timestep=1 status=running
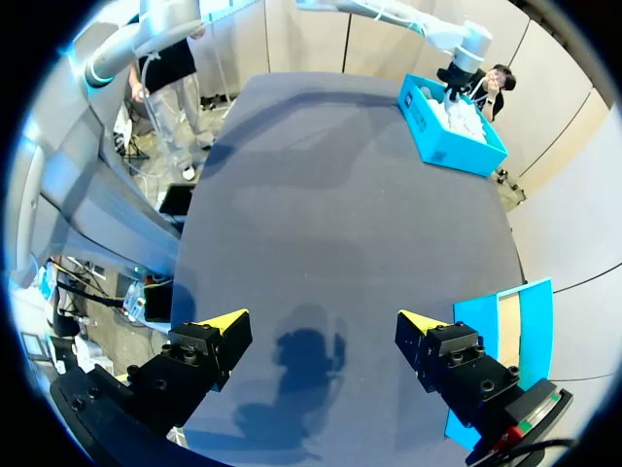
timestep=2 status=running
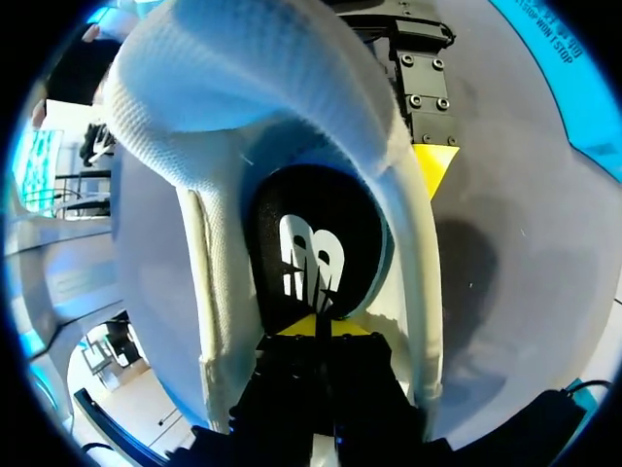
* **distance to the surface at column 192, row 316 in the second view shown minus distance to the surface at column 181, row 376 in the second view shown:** -0.038 m
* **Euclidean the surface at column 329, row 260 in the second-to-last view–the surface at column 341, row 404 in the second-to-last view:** 0.305 m
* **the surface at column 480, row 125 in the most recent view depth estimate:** 0.096 m
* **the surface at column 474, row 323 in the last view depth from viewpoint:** 0.116 m
